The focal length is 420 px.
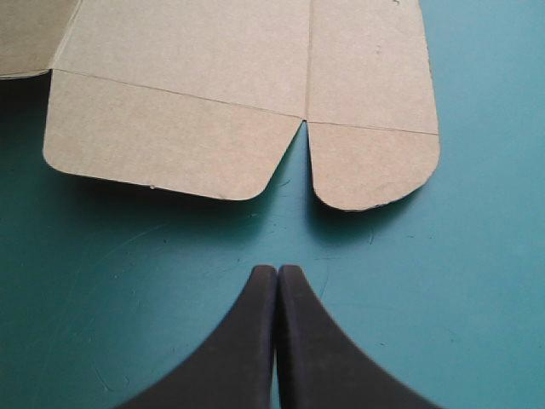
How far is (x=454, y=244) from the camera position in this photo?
10.53 inches

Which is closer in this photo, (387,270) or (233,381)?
(233,381)

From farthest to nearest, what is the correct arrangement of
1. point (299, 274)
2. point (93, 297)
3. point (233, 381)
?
1. point (93, 297)
2. point (299, 274)
3. point (233, 381)

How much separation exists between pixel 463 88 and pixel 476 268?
0.496 feet

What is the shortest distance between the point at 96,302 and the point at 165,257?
4.5 cm

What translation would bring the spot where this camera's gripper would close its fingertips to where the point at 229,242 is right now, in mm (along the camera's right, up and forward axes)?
(-28, -4, 142)

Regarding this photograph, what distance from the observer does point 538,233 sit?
27.5 centimetres

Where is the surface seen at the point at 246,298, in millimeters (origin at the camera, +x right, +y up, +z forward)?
(-6, -26, 97)

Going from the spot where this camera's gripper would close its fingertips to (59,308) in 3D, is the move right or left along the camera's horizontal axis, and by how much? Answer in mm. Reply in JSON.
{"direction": "left", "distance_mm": 122}

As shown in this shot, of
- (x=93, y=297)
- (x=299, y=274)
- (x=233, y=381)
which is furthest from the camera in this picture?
(x=93, y=297)

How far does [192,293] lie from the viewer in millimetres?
247

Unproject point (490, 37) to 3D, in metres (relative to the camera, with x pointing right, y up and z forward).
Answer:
(0.190, 0.128, 0.368)

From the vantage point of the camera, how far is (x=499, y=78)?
0.343 metres

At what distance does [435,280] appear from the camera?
255mm

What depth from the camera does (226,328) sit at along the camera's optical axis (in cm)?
8.5

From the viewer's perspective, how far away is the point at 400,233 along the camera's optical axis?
269 millimetres

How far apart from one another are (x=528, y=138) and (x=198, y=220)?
0.812 feet

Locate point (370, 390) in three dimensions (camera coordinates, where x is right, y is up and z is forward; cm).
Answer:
(1.5, -3.1, 6.4)

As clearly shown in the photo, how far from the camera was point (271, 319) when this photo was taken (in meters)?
0.091

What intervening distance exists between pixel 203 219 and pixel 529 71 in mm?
292

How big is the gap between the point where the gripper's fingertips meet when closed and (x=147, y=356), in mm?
142

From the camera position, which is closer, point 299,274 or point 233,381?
point 233,381

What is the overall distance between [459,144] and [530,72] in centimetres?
10.7

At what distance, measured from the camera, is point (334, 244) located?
0.864ft

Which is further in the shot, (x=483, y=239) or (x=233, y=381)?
(x=483, y=239)

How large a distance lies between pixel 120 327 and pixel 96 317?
0.050ft

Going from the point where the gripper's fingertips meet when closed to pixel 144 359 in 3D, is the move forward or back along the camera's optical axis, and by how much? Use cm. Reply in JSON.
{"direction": "forward", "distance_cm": 10.8}
